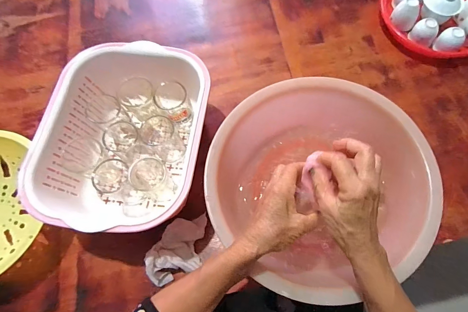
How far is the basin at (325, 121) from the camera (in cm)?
43.6
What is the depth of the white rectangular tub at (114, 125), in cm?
45.4
